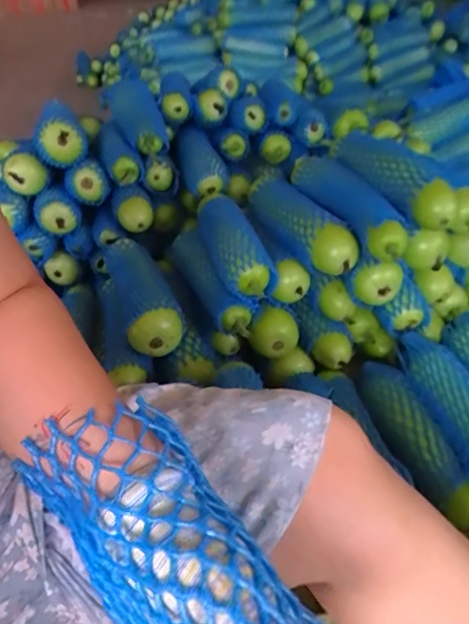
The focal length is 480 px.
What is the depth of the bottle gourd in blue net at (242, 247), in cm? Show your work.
Opposite edges: (206, 199), (262, 297)
Physical size: about 17.7 cm
Size in pixels = sqrt((262 - 206)^2 + (297 - 199)^2) = 113 px
Distance from the camera = focal length * physical size / size in pixels = 480 * 17.7 / 113 = 75.2 cm
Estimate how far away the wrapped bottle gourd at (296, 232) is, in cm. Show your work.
Opposite edges: (254, 182), (352, 268)
Physical size: about 20.6 cm
Size in pixels = sqrt((352 - 254)^2 + (268 - 182)^2) = 130 px
Distance from the camera = focal length * physical size / size in pixels = 480 * 20.6 / 130 = 76.1 cm
